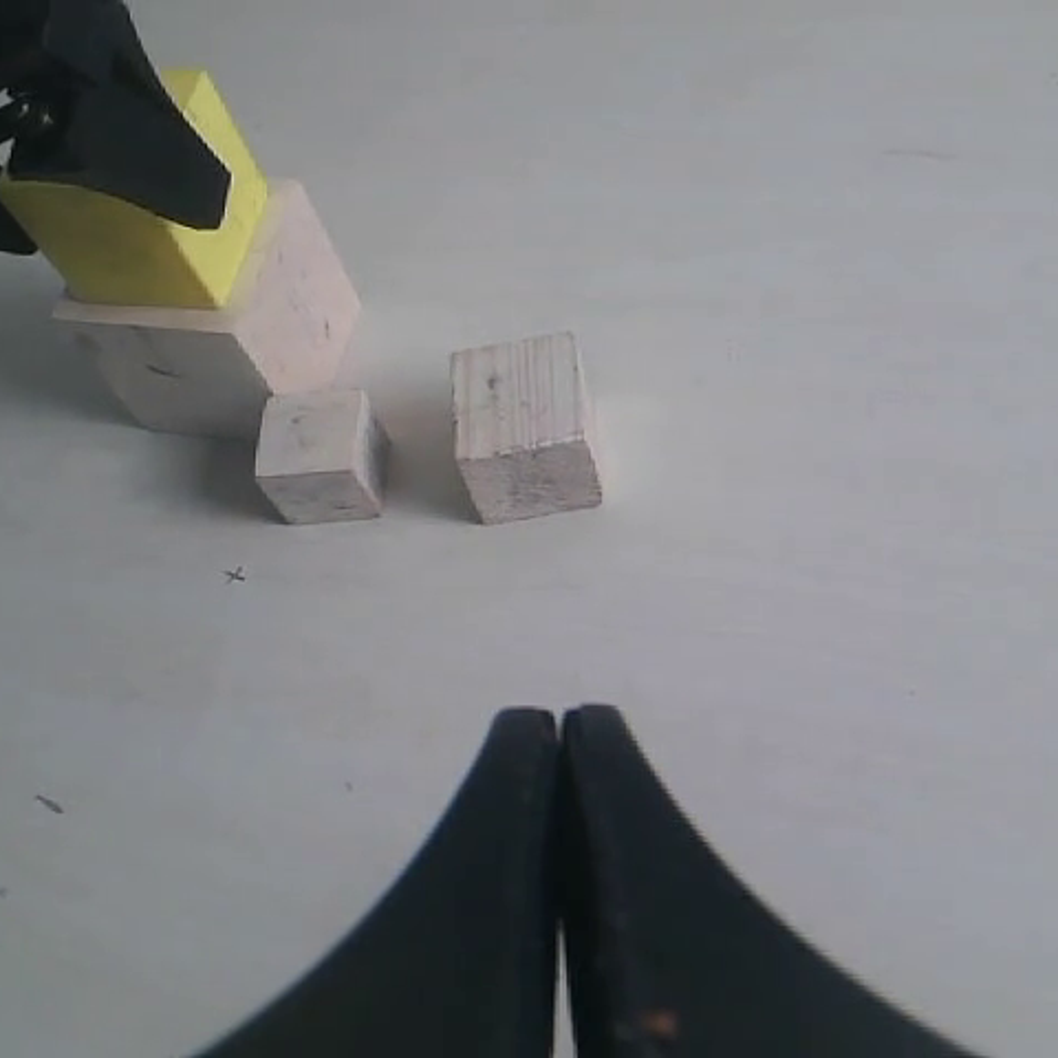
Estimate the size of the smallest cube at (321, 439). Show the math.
True size: about 5.3 cm
Endpoints: (321, 391), (321, 521)
Size in the image = 521 - 391 = 130 px
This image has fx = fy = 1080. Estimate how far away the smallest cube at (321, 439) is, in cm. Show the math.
Distance from the camera = focal length * true size / size in the image = 1080 * 5.3 / 130 = 44.0 cm
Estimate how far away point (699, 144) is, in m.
0.51
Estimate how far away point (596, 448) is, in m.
0.41
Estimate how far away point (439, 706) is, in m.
0.40
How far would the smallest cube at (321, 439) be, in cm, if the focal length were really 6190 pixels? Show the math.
Distance from the camera = focal length * true size / size in the image = 6190 * 5.3 / 130 = 252.4 cm
